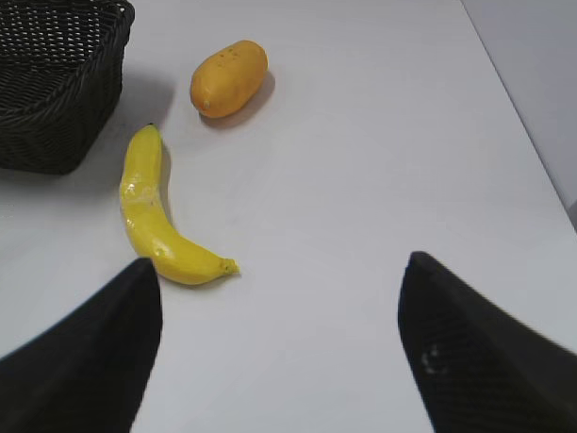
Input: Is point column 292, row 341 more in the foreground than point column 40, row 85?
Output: yes
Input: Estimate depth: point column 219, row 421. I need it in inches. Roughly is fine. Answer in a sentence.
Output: Along the camera's viewing axis, point column 219, row 421 is 13 in out.
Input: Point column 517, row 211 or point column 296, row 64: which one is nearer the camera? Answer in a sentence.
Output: Checking point column 517, row 211 against point column 296, row 64, the one with less depth is point column 517, row 211.
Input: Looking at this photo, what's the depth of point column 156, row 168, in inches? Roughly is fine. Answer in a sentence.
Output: From where the picture was taken, point column 156, row 168 is about 17 in away.
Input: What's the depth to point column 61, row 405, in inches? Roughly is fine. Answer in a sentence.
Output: Point column 61, row 405 has a depth from the camera of 3 in.
